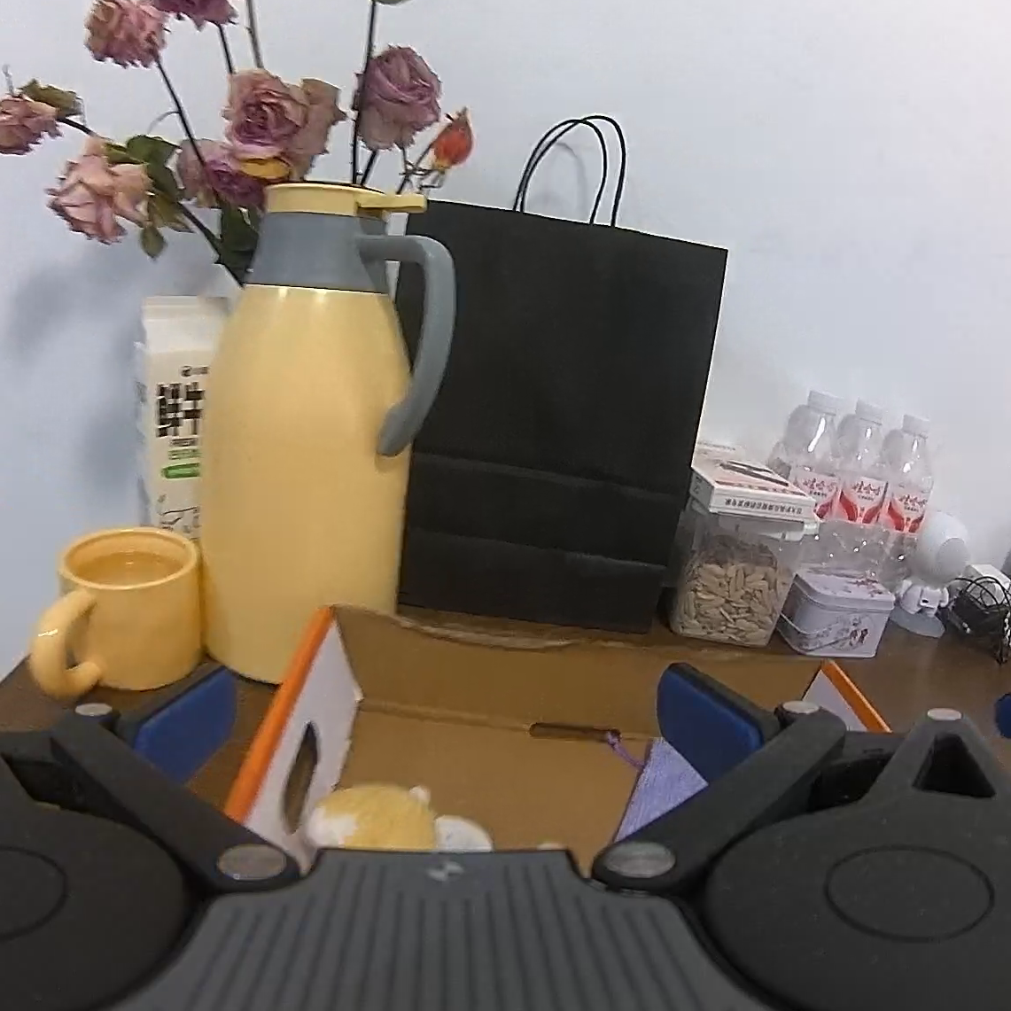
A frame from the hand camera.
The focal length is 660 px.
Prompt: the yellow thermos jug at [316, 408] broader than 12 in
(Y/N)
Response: N.

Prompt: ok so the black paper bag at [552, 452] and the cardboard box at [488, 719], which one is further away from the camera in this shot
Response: The black paper bag.

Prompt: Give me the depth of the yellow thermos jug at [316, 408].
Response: 0.36 m.

